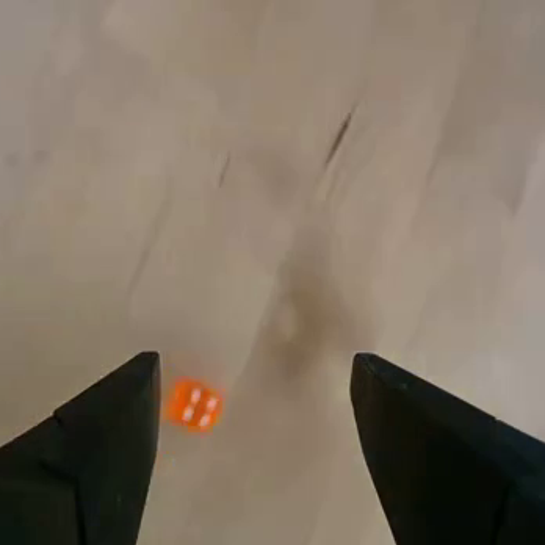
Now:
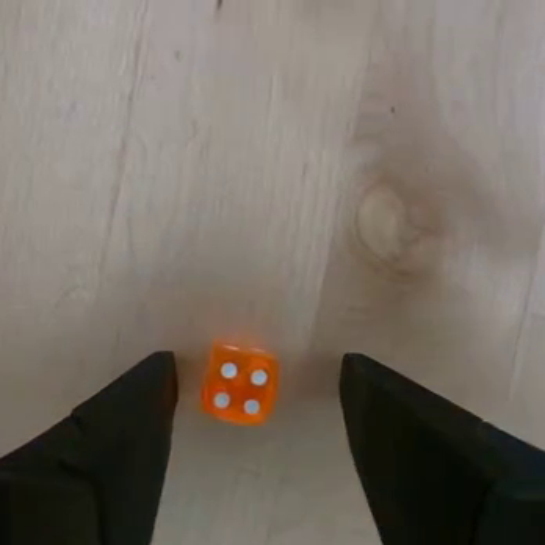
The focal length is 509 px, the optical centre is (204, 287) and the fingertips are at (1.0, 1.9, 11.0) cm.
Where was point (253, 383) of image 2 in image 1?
[208, 405]
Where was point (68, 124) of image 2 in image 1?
[117, 231]
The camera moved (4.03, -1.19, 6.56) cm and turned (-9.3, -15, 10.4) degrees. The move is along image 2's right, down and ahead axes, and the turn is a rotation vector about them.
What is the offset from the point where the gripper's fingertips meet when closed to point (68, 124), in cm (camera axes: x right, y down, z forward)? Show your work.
Match in image 1: (117, 231)
Lens distortion: small
Without the rotation = (117, 231) rotated by (9.3, 15, -10.4) degrees = (234, 151)
Disparity in x = 234 − 68 = 166 px
Pixels from centre = 234 − 204 = 30 px
Depth = (focal length × move right − pixels from centre × move ahead) / disparity = (509 × 4.03 − 30 × 6.56) / 166 = (2051.27 − 196.8) / 166 = 1854.47 / 166 = 11.2 cm
Right of the camera = (x − centre x) × depth / focal length = (68 − 204) × 11.2 / 509 = -3.0 cm
Down from the camera = (y − centre y) × depth / focal length = (124 − 287) × 11.2 / 509 = -3.6 cm
From the fingertips = (right, down, depth) − fingertips = (-3.0, -3.6, 11.2) − (1.0, 1.9, 11.0) = (-4.0, -5.5, 0.2) cm
Between the fingers? no
